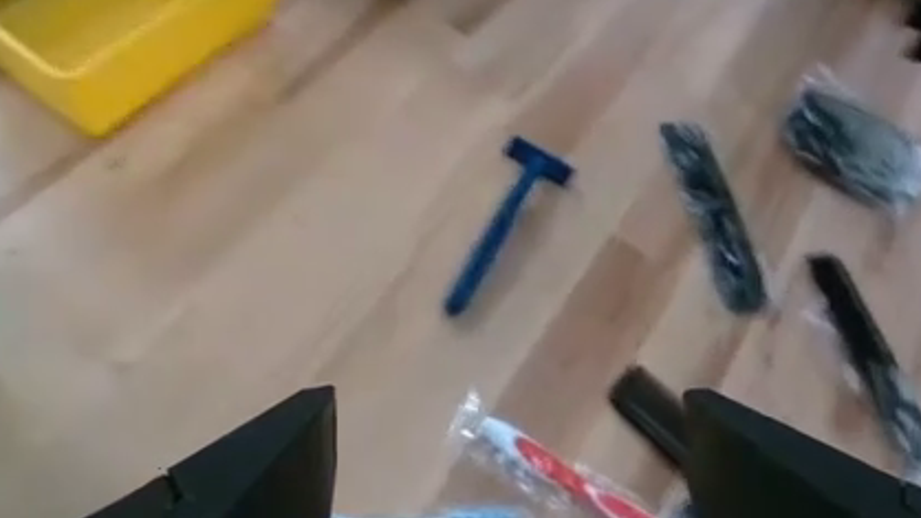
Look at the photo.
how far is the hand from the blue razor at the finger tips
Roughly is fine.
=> Around 26cm.
